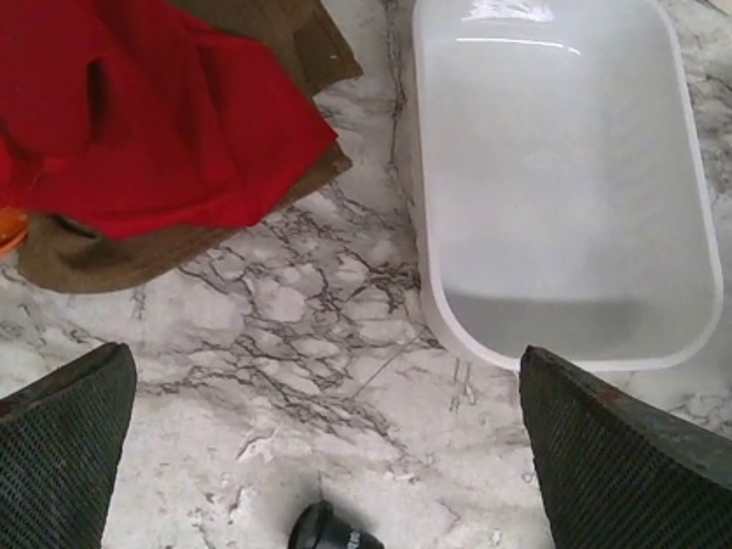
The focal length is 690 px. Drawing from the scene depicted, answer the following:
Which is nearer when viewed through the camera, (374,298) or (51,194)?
(51,194)

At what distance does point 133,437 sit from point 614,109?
36.4 cm

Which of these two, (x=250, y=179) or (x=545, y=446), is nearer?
(x=545, y=446)

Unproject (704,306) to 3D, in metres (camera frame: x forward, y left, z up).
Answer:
(0.378, -0.183, -0.017)

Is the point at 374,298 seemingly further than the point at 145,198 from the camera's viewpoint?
Yes

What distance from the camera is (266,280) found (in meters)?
0.400

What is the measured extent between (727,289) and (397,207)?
0.726 feet

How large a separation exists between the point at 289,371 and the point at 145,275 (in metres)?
0.098

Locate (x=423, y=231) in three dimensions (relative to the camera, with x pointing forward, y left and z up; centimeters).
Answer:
(36.2, -3.0, 2.2)

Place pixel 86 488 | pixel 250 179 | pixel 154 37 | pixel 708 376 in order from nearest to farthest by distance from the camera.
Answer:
1. pixel 86 488
2. pixel 154 37
3. pixel 250 179
4. pixel 708 376

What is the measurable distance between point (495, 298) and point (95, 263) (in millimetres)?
233

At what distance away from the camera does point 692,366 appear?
17.01 inches

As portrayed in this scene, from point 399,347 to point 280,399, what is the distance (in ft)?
0.248

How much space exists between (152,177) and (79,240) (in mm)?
59

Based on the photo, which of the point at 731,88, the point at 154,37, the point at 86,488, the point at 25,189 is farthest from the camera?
the point at 731,88

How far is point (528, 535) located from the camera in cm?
38.6

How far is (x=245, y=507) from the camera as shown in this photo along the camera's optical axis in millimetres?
364

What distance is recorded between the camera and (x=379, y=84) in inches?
17.70

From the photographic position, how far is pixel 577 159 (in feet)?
1.491

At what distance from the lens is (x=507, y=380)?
409mm

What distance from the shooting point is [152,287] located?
388 millimetres

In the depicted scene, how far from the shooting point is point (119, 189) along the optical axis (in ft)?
1.112

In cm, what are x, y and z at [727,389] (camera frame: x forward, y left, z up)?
(43.2, -22.4, -7.1)
